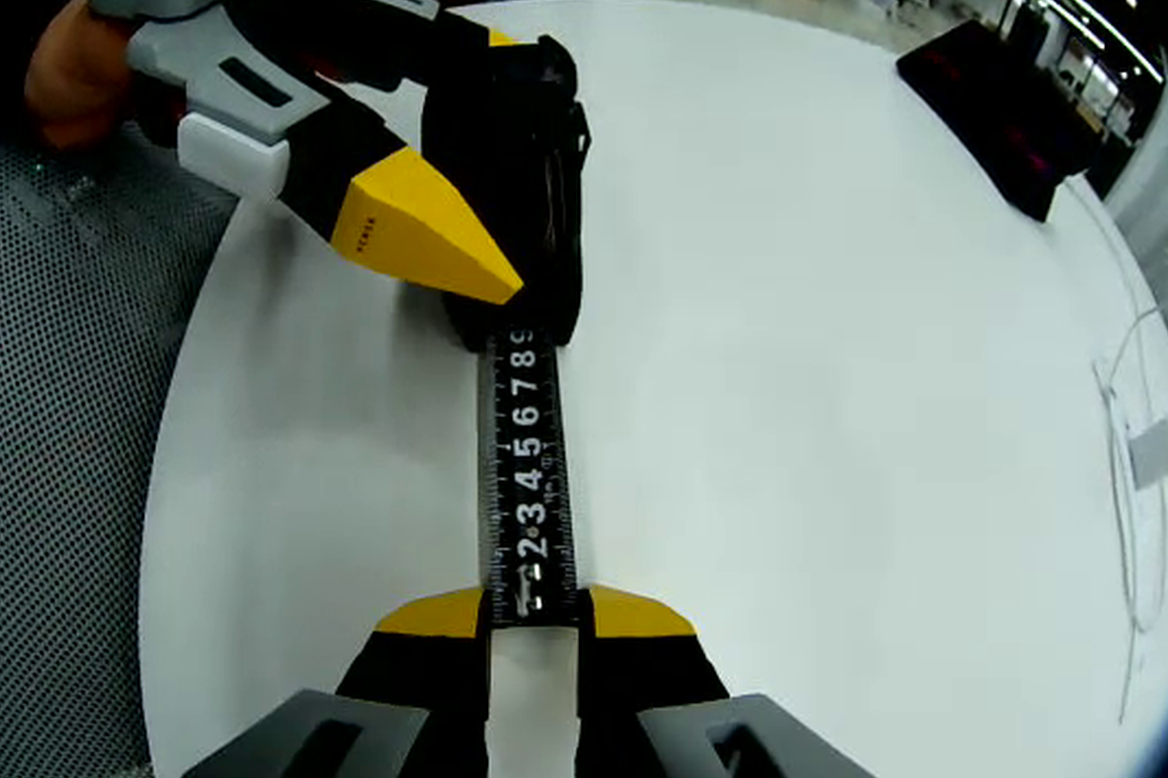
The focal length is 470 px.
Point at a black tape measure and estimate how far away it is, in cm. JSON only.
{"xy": [527, 524], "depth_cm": 11.5}
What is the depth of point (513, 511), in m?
0.12
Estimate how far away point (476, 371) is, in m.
0.16
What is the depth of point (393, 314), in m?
0.17
